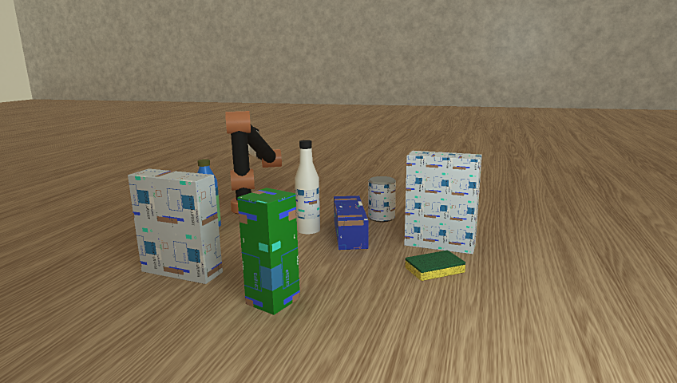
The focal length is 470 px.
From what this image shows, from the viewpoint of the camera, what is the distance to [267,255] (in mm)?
788

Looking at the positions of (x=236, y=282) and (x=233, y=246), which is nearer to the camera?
(x=236, y=282)

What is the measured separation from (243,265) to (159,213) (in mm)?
227

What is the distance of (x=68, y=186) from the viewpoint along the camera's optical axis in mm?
1663

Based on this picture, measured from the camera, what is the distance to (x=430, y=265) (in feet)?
3.093

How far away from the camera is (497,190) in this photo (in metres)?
1.534

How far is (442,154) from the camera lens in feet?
3.432

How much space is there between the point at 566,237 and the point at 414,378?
0.675 m

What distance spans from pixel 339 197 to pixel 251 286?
0.464 m

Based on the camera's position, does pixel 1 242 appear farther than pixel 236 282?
Yes

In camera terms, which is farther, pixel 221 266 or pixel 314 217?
pixel 314 217

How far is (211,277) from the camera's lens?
0.947 m

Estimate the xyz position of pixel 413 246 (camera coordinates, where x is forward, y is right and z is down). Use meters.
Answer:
(1.096, 0.174, 0.127)

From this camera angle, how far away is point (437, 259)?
0.968 metres

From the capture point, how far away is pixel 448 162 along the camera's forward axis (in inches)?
39.92

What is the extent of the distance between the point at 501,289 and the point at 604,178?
1016 mm

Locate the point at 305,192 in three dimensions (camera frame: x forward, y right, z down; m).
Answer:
(1.153, -0.081, 0.003)
